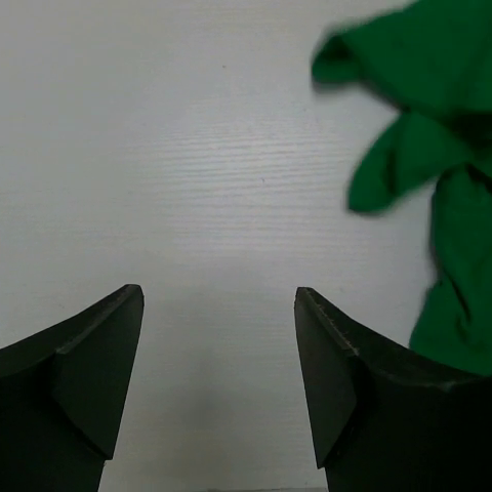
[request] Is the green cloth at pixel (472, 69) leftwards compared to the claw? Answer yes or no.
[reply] no
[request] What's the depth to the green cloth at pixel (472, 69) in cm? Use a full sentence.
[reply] The depth of the green cloth at pixel (472, 69) is 26.5 centimeters.
